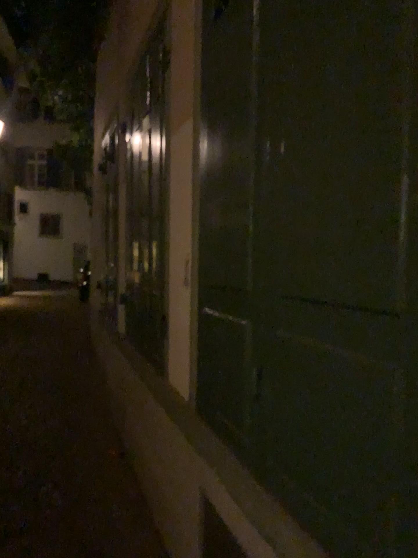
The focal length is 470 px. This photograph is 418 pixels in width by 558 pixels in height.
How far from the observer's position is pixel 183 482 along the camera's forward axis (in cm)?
224

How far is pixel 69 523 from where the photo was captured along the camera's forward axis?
8.90 ft

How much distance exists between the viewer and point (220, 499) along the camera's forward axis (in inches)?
69.9

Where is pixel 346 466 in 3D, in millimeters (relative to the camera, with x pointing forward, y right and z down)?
(1014, 298, 417)

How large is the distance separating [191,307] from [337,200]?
4.03ft

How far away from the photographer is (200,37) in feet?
6.75

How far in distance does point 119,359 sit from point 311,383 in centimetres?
347

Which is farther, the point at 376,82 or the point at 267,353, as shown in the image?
the point at 267,353

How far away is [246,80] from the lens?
1.56 m

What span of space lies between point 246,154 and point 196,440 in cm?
124

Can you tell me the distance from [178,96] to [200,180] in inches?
24.1

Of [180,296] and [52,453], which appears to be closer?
[180,296]

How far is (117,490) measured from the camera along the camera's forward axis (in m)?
3.08

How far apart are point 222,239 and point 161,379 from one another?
51.3 inches

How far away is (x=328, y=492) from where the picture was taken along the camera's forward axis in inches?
42.4

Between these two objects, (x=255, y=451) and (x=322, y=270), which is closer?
(x=322, y=270)

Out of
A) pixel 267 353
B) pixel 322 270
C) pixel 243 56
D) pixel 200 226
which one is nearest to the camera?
pixel 322 270

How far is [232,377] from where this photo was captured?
5.41 ft

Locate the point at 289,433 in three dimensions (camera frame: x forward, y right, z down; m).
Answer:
(1.25, 0.22, 0.43)

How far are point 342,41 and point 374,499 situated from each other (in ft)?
3.19

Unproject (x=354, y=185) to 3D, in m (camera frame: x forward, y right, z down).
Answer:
(1.00, 0.31, -0.19)

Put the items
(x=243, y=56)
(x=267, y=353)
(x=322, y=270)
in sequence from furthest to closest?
(x=243, y=56) → (x=267, y=353) → (x=322, y=270)

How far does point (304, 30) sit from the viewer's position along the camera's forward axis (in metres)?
1.20
